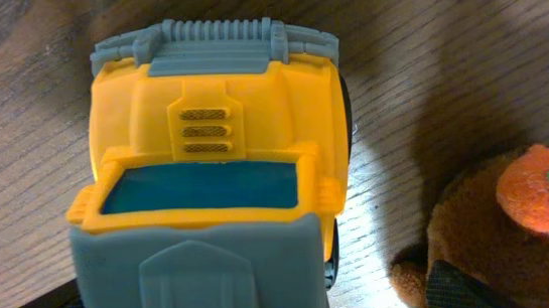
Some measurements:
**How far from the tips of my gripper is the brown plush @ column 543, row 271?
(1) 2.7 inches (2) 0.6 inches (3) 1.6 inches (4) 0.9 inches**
1

